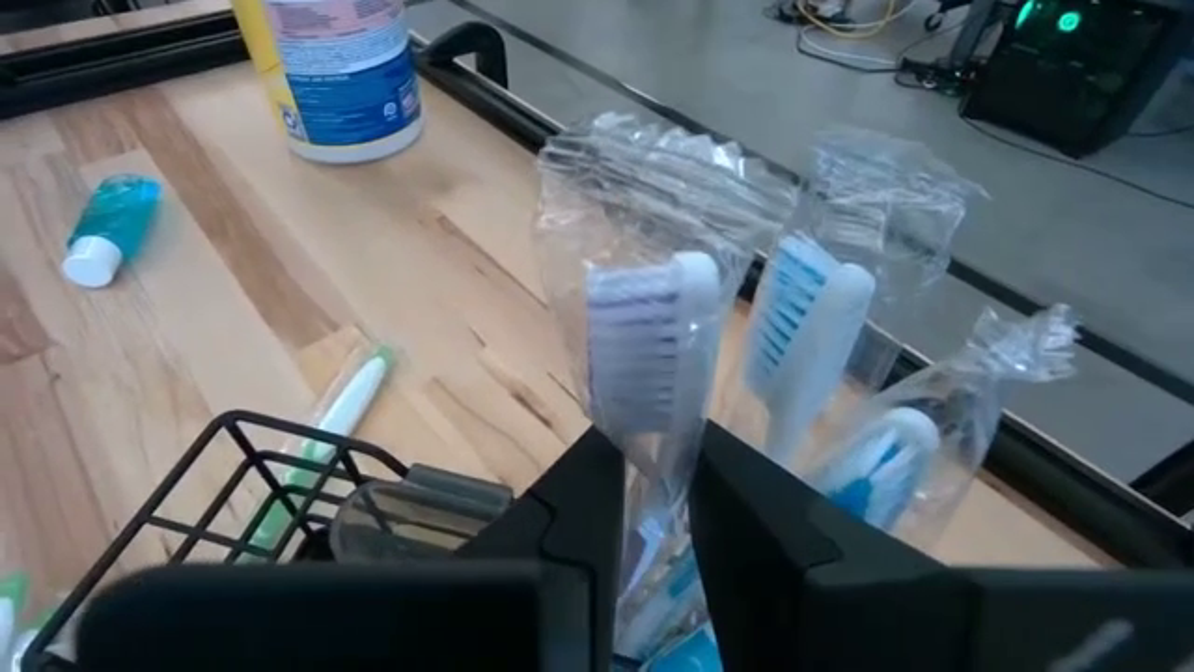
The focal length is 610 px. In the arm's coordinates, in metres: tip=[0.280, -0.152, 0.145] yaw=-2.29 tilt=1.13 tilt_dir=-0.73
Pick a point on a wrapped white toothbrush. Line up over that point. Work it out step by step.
Wrapped white toothbrush: pixel (642, 327)
Where the gripper would land: (656, 442)
Gap right in the picture ≈ -0.005 m
Gap up in the picture ≈ -0.002 m
Picture right, in the arm's axes = (cos(yaw), sin(yaw)) = (cos(-2.29), sin(-2.29)) = (-0.659, -0.752)
Picture up, in the arm's axes = (-sin(yaw), cos(yaw)) = (0.752, -0.659)
Move = gap right × picture right + gap up × picture up = -0.005 × (-0.659, -0.752) + (-0.002) × (0.752, -0.659) = (0.002, 0.005) m
Target = tip + move = (0.280, -0.152) + (0.002, 0.005) = (0.282, -0.147) m
Length of the move = √(0.002² + 0.005²) = 0.005 m
Lined up before moving (within 0.02 m)? 0.005 < 0.02, so yes
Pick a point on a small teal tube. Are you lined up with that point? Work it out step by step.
Small teal tube: pixel (103, 223)
Where the gripper would land: (656, 442)
Gap right in the picture ≈ -0.311 m
Gap up in the picture ≈ 0.244 m
Picture right, in the arm's axes = (cos(yaw), sin(yaw)) = (cos(-2.29), sin(-2.29)) = (-0.659, -0.752)
Picture up, in the arm's axes = (-sin(yaw), cos(yaw)) = (0.752, -0.659)
Move = gap right × picture right + gap up × picture up = -0.311 × (-0.659, -0.752) + 0.244 × (0.752, -0.659) = (0.388, 0.073) m
Target = tip + move = (0.280, -0.152) + (0.388, 0.073) = (0.668, -0.079) m
Length of the move = √(0.388² + 0.073²) = 0.395 m
Lined up (within 0.02 m)? 0.395 ≥ 0.02, so no
